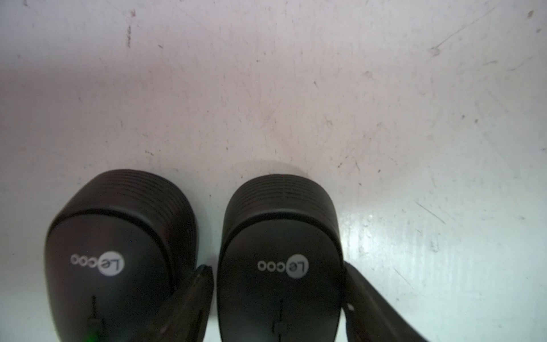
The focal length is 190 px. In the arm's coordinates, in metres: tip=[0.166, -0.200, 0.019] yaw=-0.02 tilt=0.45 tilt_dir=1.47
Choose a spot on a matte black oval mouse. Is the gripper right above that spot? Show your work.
Matte black oval mouse: at (280, 276)
Going straight down, the gripper lands at: (274, 276)
Offset right in the image ≈ 0.002 m
Offset up in the image ≈ 0.007 m
Image right, in the arm's axes = (cos(yaw), sin(yaw)) = (cos(-0.02), sin(-0.02)) = (1.000, -0.020)
Image up, in the arm's axes = (-sin(yaw), cos(yaw)) = (0.020, 1.000)
Move = offset right × image right + offset up × image up = 0.002 × (1.000, -0.020) + 0.007 × (0.020, 1.000) = (0.002, 0.007) m
Goal = tip + move = (0.166, -0.200) + (0.002, 0.007) = (0.168, -0.193) m
Distance to move = √(0.002² + 0.007²) = 0.007 m
Lined up (within 0.02 m)? 0.007 < 0.02, so yes
